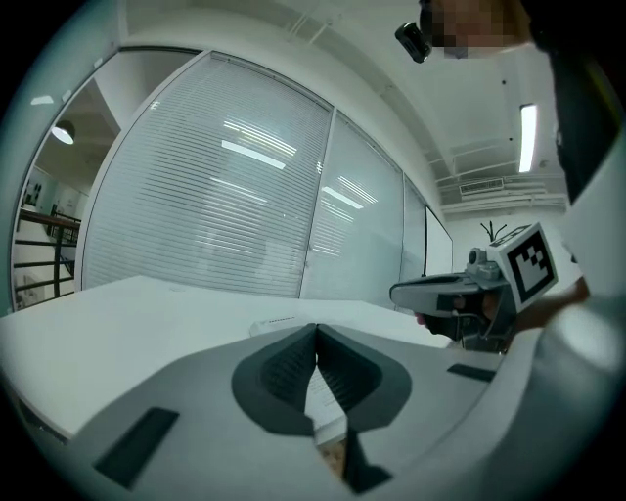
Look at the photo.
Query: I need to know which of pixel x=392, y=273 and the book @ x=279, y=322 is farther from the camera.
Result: pixel x=392, y=273
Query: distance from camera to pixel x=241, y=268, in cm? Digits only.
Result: 60.6
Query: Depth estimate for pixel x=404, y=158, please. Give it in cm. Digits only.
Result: 154.3
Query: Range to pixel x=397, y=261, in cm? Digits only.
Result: 129.9
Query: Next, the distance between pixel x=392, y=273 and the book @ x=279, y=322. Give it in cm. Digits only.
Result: 118.6
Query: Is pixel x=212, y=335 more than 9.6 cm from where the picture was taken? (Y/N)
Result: Y
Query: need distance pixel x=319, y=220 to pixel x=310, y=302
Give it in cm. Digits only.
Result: 44.8
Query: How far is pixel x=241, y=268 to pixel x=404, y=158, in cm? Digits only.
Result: 216.6
